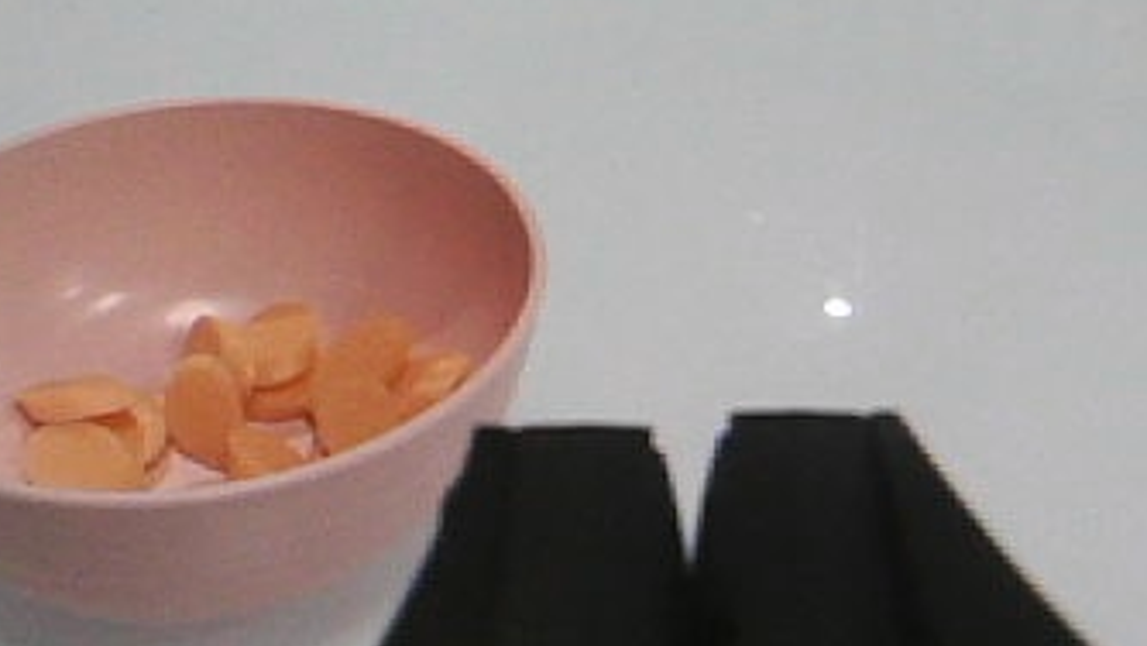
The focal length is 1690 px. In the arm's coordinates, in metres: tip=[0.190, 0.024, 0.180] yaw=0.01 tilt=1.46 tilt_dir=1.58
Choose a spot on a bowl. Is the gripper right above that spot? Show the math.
Bowl: pixel (66, 252)
Spot straight below the gripper: (693, 549)
Offset right in the image ≈ -0.134 m
Offset up in the image ≈ 0.227 m
Image right, in the arm's axes = (cos(yaw), sin(yaw)) = (cos(0.01), sin(0.01)) = (1.000, 0.010)
Image up, in the arm's axes = (-sin(yaw), cos(yaw)) = (-0.010, 1.000)
Move = offset right * image right + offset up * image up = -0.134 * (1.000, 0.010) + 0.227 * (-0.010, 1.000) = (-0.136, 0.226) m
Goal = tip + move = (0.190, 0.024) + (-0.136, 0.226) = (0.054, 0.250) m
Length of the move = sqrt((-0.136)^2 + 0.226^2) = 0.264 m
Lined up (within 0.02 m)? 0.264 >= 0.02, so no
